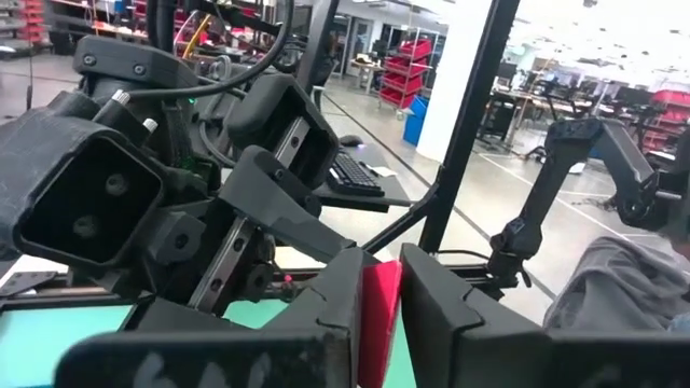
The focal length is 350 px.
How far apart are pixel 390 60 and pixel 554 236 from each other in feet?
12.137

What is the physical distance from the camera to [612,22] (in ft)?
13.618

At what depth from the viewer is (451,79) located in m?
4.196

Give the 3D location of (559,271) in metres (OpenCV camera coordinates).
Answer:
(1.565, 0.548, 2.571)

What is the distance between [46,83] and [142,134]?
5.166 meters

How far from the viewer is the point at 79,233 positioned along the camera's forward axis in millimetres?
123

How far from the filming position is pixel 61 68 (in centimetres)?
446.4

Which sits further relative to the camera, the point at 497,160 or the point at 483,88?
the point at 497,160

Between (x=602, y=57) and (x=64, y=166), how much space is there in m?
5.639

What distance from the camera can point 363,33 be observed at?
17.782ft

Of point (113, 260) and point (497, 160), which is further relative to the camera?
point (497, 160)

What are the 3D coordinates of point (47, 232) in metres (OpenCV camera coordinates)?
(-0.099, 0.012, 0.114)

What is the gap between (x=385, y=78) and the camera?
5.671 metres

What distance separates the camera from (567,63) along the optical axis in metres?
4.500

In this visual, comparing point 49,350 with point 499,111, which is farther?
point 499,111

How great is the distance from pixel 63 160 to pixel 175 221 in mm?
42

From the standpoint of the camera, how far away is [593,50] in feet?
14.268

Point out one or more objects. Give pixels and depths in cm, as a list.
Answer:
- red block (380, 310): 8.4 cm
